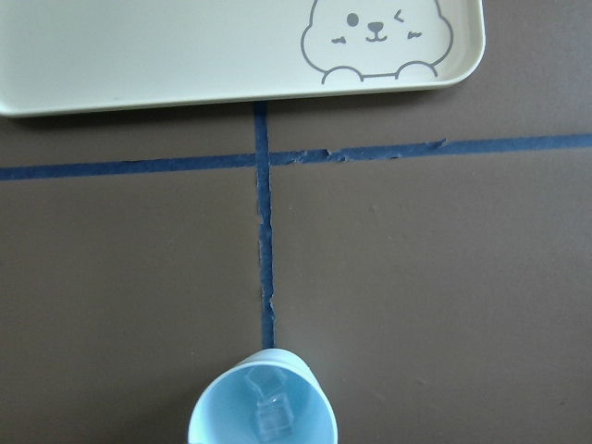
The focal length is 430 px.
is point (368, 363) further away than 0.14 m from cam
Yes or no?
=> yes
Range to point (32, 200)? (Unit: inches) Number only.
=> 12.5
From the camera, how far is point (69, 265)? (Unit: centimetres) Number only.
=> 31.3
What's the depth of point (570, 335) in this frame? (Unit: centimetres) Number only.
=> 29.9
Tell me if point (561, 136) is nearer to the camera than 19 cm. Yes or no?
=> no
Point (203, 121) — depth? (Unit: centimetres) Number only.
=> 31.9
